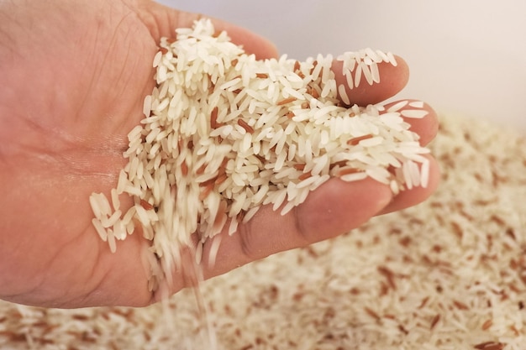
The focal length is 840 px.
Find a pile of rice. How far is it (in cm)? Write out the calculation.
Pixel: (249, 140)
Opposite edges: (90, 198), (420, 102)
Size in the image = √((420 − 90)² + (198 − 102)²) = 344 px
Real size ≈ 9.8 cm
Depth = focal length × real size ÷ size in the image = 840 × 9.8 ÷ 344 = 23.9 cm
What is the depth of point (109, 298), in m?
0.240
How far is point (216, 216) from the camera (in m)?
0.236
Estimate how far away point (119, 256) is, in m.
0.235
